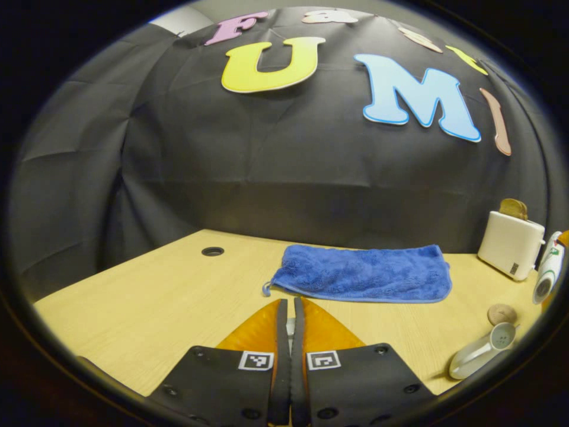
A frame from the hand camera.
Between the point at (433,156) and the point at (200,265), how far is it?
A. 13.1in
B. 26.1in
B. 26.1in
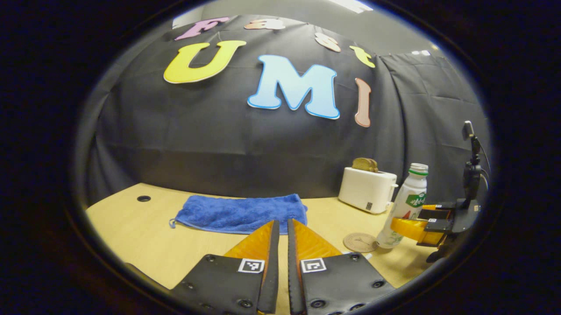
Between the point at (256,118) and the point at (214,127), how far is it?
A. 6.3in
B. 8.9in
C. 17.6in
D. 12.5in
A. 6.3in
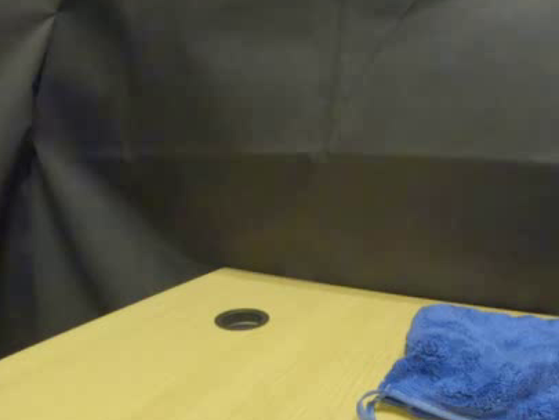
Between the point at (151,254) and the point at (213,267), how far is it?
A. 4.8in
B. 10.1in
A. 4.8in
